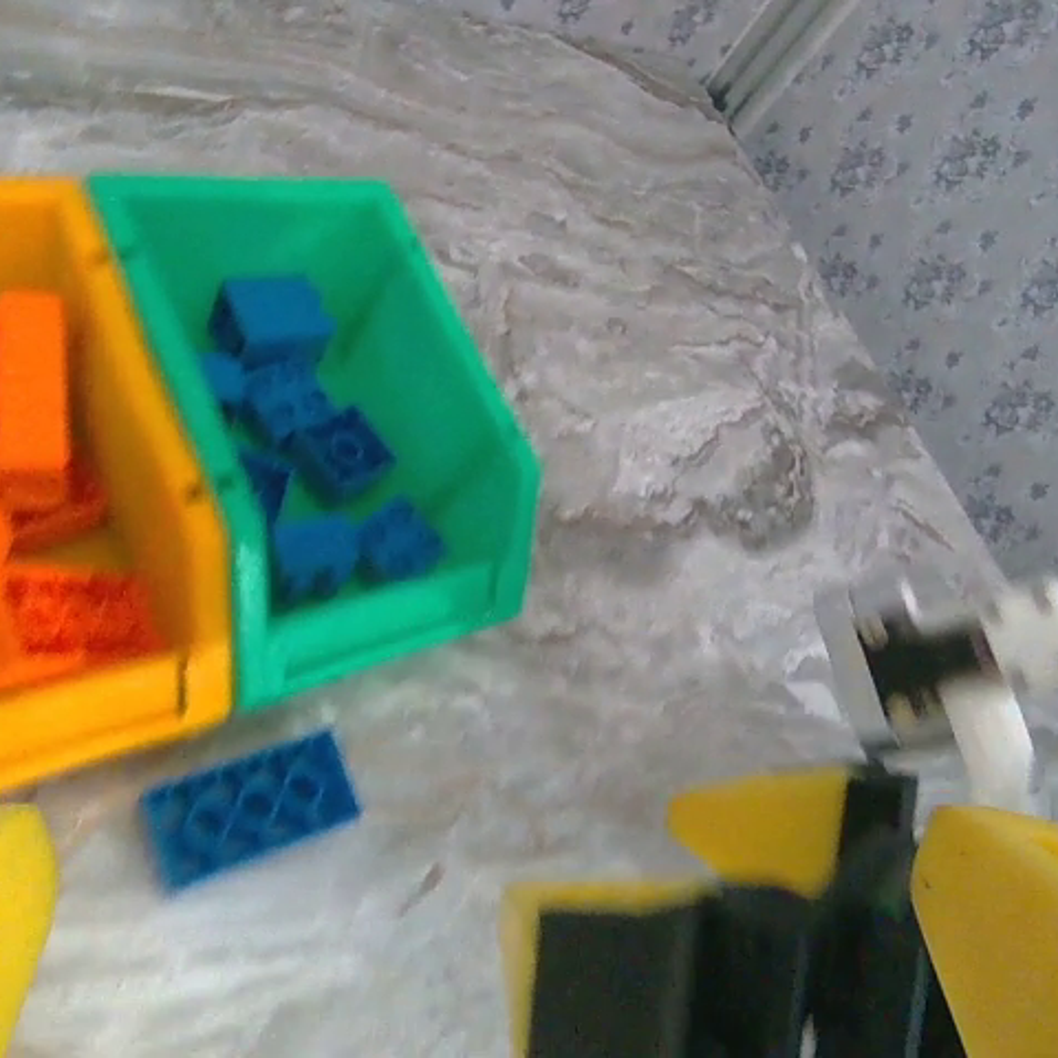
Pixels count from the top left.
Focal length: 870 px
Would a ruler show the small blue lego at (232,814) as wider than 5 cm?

No.

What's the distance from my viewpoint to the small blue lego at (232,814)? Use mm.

About 273 mm.

